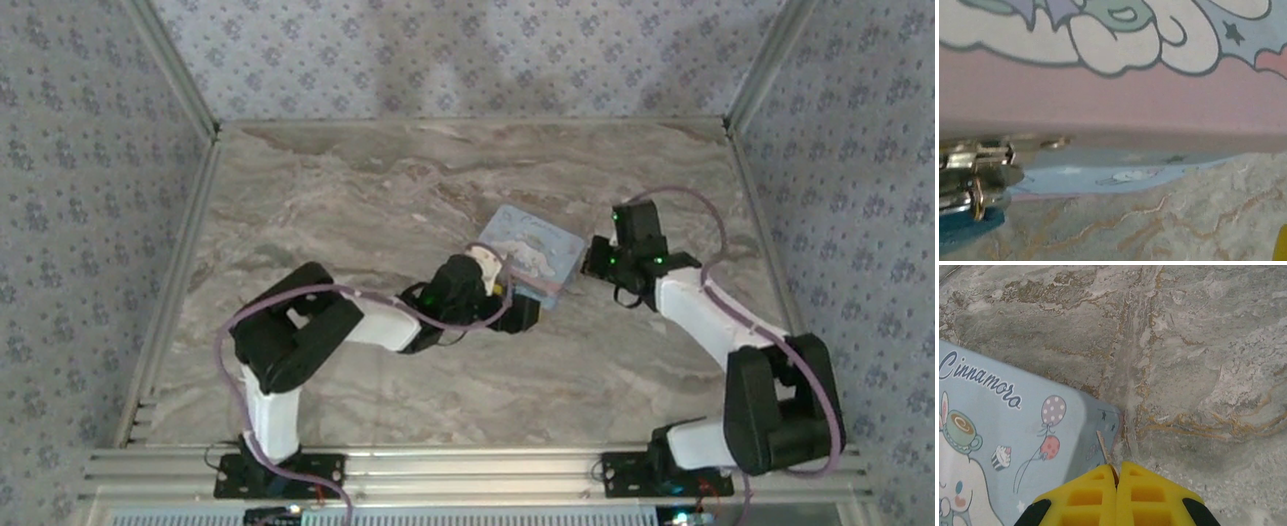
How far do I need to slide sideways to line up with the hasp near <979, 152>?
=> 15 millimetres to the left
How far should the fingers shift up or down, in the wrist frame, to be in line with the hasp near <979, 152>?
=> 37 millimetres up
